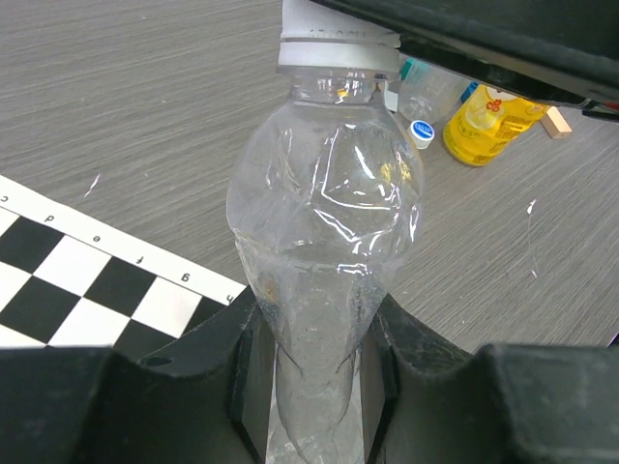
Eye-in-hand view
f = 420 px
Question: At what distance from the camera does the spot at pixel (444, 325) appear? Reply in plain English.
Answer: In camera coordinates, the spot at pixel (444, 325) has a depth of 362 mm.

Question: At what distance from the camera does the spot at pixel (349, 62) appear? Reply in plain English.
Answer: In camera coordinates, the spot at pixel (349, 62) has a depth of 95 mm.

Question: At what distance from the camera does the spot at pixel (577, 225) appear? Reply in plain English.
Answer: In camera coordinates, the spot at pixel (577, 225) has a depth of 471 mm.

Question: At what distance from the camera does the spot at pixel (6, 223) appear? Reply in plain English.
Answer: In camera coordinates, the spot at pixel (6, 223) has a depth of 309 mm.

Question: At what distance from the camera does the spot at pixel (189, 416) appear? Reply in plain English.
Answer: In camera coordinates, the spot at pixel (189, 416) has a depth of 52 mm.

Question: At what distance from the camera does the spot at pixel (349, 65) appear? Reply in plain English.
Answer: In camera coordinates, the spot at pixel (349, 65) has a depth of 95 mm.

